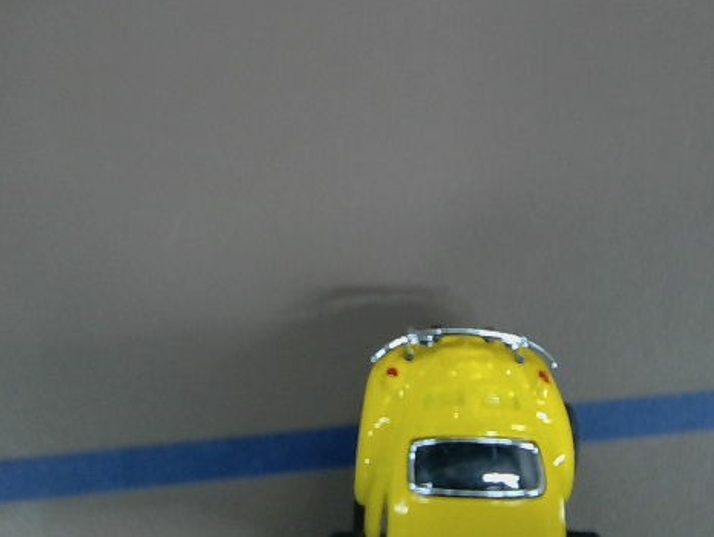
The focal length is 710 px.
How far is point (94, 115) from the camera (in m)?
0.183
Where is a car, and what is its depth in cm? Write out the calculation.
Position in the image: (465, 468)
Edges: (359, 440), (575, 440)
Span in the image = 575 - 359 = 216 px
True span ≈ 4.0 cm
Distance = focal length * true span / span in the image = 710 * 4.0 / 216 = 13.1 cm
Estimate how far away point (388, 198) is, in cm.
18.4
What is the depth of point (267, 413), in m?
0.178
